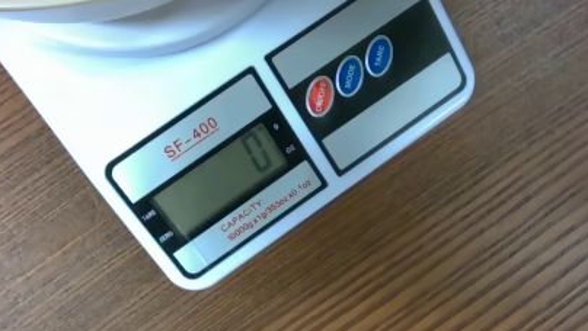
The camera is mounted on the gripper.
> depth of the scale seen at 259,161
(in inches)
7.3 inches.
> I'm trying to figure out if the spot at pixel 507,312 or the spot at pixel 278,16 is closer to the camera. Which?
Pretty sure it's the spot at pixel 278,16.
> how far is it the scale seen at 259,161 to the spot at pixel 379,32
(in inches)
Looks like 2.7 inches.
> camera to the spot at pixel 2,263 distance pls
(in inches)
Approximately 7.5 inches.
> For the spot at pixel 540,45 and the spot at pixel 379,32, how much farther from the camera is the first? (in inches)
It's 1.3 inches farther away.
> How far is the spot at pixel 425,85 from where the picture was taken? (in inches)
Around 7.7 inches.
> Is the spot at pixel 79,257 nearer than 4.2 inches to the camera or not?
no
